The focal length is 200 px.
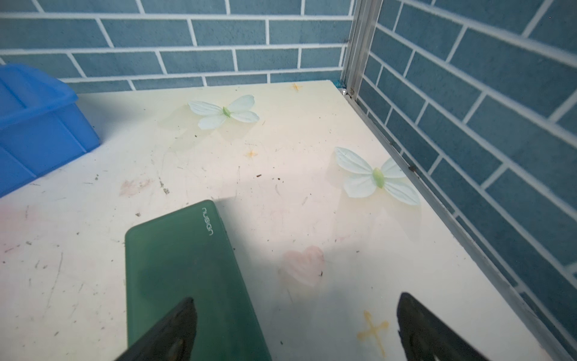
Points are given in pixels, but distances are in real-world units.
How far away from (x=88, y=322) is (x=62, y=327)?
0.051ft

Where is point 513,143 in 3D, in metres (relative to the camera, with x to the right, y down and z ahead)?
(0.239, -0.040, 0.214)

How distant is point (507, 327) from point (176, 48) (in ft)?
1.74

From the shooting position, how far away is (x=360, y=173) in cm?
26.1

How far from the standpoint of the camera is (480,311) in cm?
16.8

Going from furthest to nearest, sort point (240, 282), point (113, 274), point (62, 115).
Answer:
point (62, 115) > point (113, 274) > point (240, 282)

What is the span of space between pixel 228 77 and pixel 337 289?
400 mm

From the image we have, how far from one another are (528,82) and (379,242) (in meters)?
0.20

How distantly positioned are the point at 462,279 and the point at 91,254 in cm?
33.0

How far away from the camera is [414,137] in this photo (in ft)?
1.12

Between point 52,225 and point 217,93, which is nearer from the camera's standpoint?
point 52,225

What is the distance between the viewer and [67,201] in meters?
0.20

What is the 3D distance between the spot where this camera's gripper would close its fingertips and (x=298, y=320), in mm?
75

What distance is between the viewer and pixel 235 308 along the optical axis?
0.438 feet

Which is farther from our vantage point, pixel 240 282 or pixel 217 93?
pixel 217 93

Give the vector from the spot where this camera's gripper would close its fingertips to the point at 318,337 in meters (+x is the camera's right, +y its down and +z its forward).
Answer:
(0.017, 0.053, 0.053)

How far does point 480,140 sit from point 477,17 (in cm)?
12.9

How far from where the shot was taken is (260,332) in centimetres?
12.7

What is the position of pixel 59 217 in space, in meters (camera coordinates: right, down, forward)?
(-0.220, 0.030, 0.194)

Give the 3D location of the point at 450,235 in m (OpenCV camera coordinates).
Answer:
(0.172, 0.051, 0.214)

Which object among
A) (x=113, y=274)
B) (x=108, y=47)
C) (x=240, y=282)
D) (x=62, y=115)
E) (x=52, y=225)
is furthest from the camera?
(x=108, y=47)

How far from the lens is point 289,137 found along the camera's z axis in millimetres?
298

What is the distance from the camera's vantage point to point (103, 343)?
0.14 meters

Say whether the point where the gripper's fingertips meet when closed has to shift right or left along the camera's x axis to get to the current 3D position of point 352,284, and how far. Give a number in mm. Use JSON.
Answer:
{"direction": "right", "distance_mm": 49}

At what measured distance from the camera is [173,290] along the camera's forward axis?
0.14 m

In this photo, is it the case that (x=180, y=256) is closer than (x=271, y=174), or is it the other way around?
(x=180, y=256)

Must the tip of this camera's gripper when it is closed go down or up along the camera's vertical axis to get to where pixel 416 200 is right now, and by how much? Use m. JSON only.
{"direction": "up", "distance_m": 0.033}
